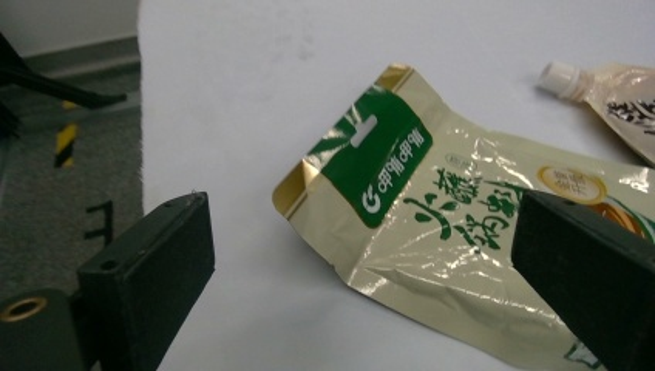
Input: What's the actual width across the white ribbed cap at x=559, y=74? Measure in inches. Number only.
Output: 0.8
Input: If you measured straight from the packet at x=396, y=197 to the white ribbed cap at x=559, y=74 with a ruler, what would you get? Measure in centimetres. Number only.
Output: 14.0
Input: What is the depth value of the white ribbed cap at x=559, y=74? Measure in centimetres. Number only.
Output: 21.0
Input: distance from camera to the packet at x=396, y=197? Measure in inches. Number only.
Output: 6.8
